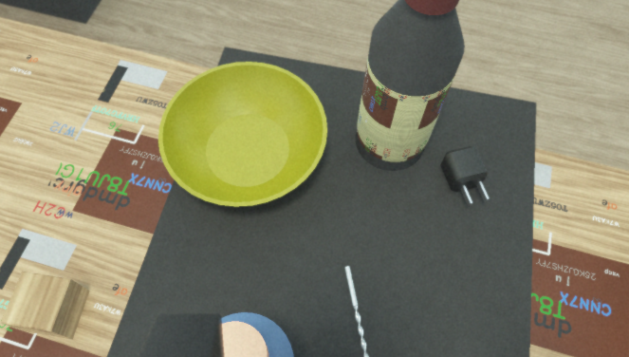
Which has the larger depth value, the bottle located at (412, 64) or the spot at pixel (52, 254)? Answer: The spot at pixel (52, 254).
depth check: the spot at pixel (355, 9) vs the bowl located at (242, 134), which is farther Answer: The spot at pixel (355, 9).
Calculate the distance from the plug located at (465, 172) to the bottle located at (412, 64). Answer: 11.6 centimeters.
